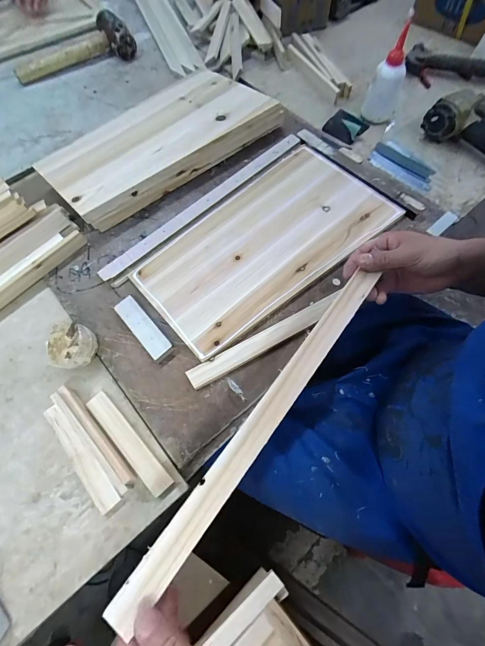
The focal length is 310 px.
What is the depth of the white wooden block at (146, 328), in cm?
46.0
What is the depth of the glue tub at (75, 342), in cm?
45.1
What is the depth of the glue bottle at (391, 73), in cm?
57.9
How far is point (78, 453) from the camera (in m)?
0.386
